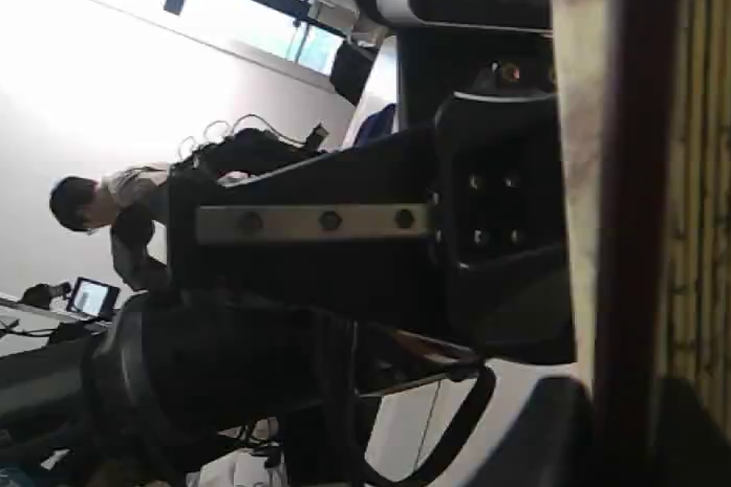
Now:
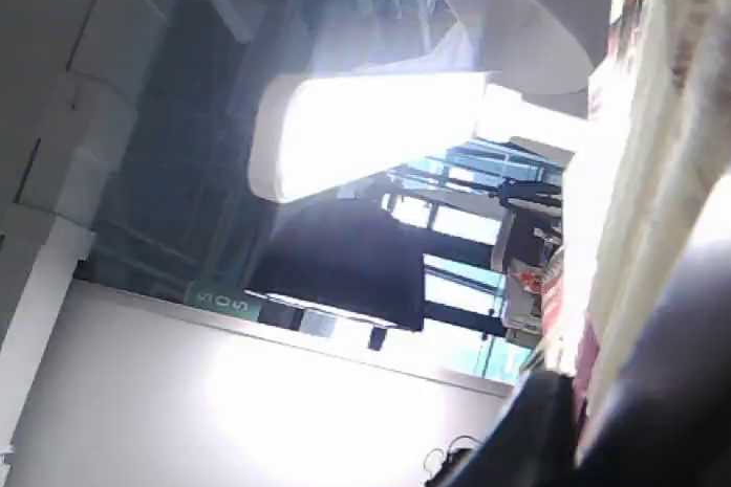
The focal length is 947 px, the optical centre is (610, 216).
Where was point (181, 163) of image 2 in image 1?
out of view
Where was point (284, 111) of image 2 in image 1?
out of view
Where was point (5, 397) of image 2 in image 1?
out of view
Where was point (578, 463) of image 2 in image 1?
on the gripper
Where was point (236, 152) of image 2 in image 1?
out of view
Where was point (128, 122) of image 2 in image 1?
out of view
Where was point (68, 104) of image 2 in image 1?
out of view
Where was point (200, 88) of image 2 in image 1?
out of view
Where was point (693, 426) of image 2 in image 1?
on the gripper
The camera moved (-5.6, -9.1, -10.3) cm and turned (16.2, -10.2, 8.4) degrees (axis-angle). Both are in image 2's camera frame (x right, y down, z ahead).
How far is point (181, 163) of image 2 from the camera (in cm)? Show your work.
In image 1: out of view, so can't triangulate
Estimated depth ≈ 488.9 cm
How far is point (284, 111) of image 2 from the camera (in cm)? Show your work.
In image 1: out of view, so can't triangulate
Estimated depth ≈ 28.3 cm
